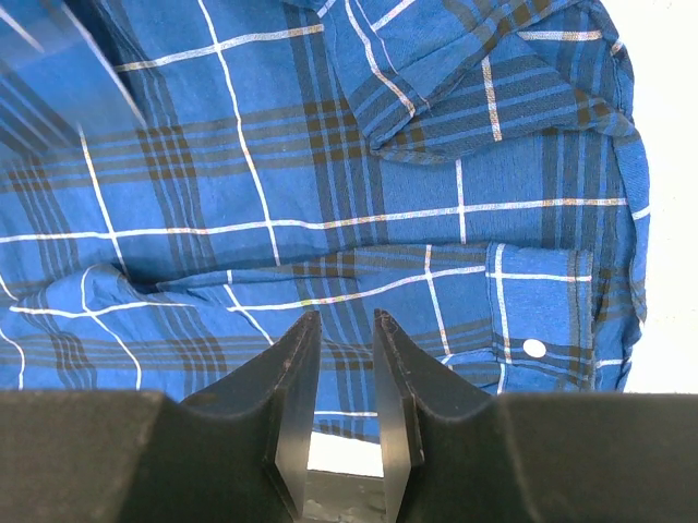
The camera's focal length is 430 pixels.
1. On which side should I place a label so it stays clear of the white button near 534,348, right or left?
Left
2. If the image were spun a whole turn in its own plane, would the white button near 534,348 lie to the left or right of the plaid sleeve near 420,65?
Right
